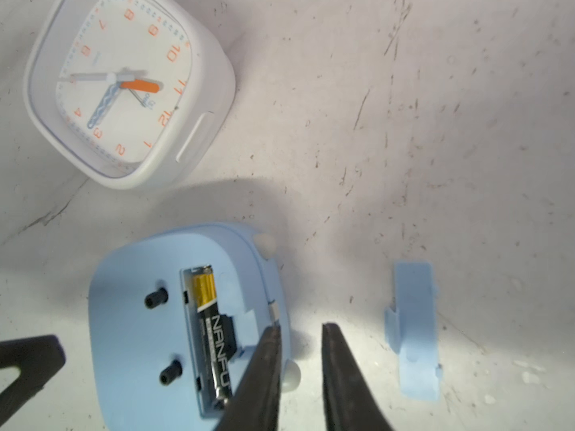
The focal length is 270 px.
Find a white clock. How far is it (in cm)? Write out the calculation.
Pixel: (129, 79)
Opposite edges: (69, 160), (180, 7)
Size in the image = sqrt((180 - 69)**2 + (160 - 7)**2) = 189 px
Actual size ~ 8.9 cm
Depth = focal length * actual size / size in the image = 270 * 8.9 / 189 = 12.7 cm
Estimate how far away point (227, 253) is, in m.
0.114
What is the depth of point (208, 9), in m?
0.166
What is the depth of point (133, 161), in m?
0.141
